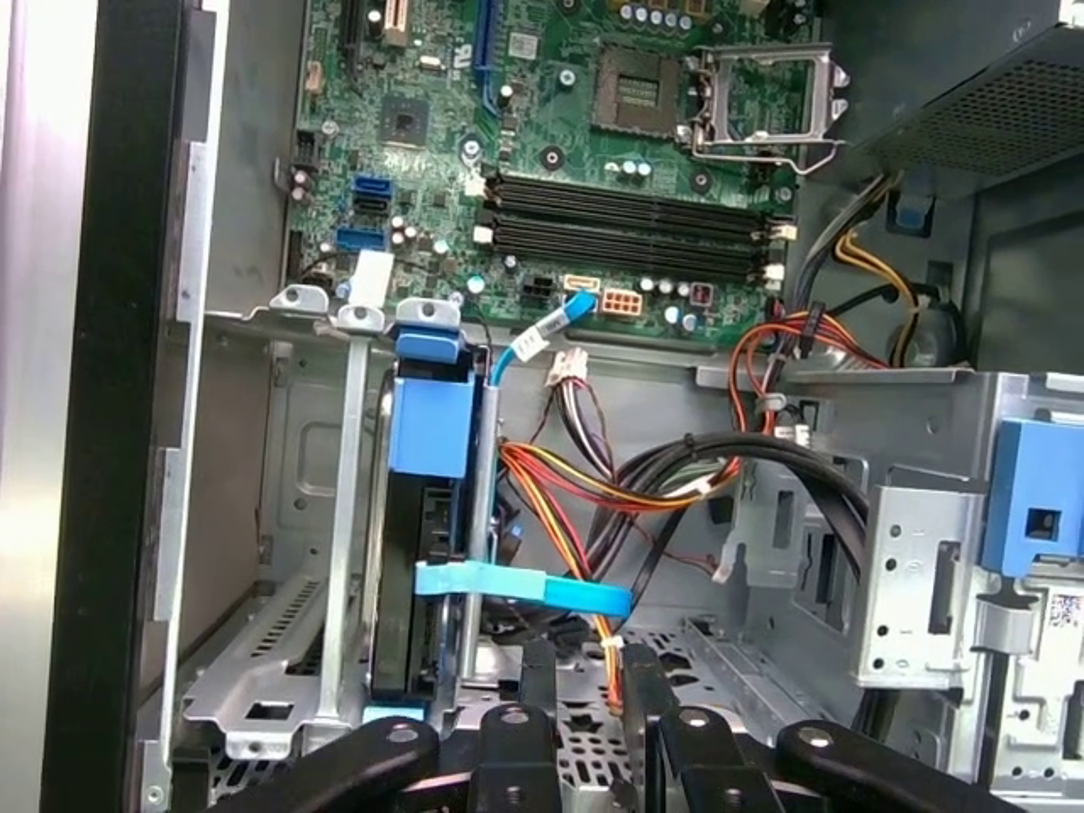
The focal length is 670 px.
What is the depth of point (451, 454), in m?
0.186
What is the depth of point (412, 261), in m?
0.317
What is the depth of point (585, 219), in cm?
32.2
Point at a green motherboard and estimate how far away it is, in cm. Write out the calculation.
Position in the image: (442, 109)
Edges: (298, 130), (793, 181)
Span in pixels = sqrt((793 - 298)**2 + (181 - 130)**2) = 498 px
Real span ~ 24.0 cm
Distance from the camera = focal length * real span / span in pixels = 670 * 24.0 / 498 = 32.3 cm
